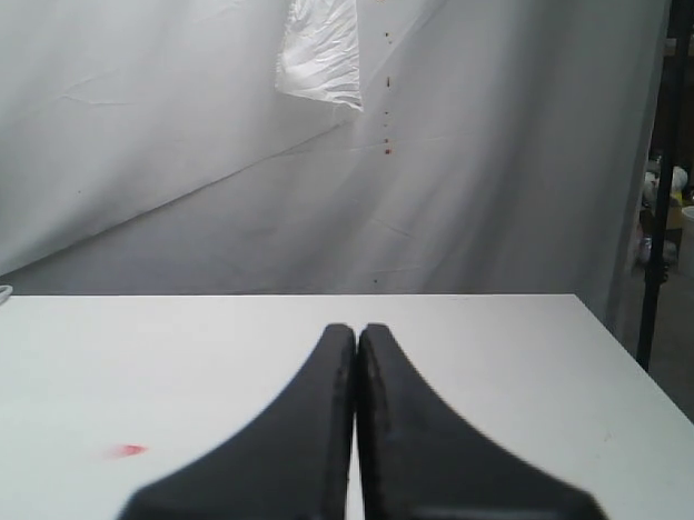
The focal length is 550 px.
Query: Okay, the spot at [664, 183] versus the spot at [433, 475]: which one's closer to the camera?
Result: The spot at [433, 475].
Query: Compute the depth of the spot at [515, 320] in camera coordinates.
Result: Approximately 25.5 inches.
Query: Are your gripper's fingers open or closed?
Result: They look closed, or nearly so, with their tips almost touching.
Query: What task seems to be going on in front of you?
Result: No clear task is under way; the gripper is just held over a nearly empty white table.
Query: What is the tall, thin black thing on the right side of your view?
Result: a black upright pole
